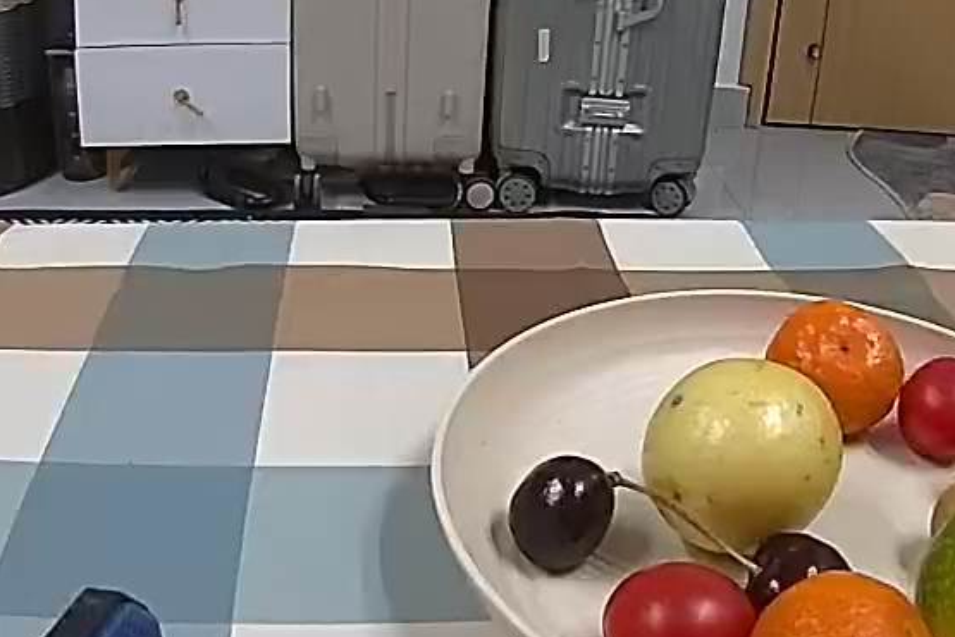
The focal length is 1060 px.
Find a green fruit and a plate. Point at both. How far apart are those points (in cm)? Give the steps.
Green fruit: at (739, 453), depth: about 27.4 cm
Plate: at (587, 376), depth: about 36.0 cm
Gap in the image plane: about 4.3 cm
Depth gap = 36.0 - 27.4 = 8.6 cm
Distance = sqrt(gap in the image plane^2 + depth gap^2) = sqrt(4.3^2 + 8.6^2) = 9.6 cm
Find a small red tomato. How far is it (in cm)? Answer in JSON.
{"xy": [950, 400], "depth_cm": 33.5}
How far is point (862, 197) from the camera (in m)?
2.049
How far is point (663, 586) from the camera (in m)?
0.243
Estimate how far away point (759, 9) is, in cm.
226.2
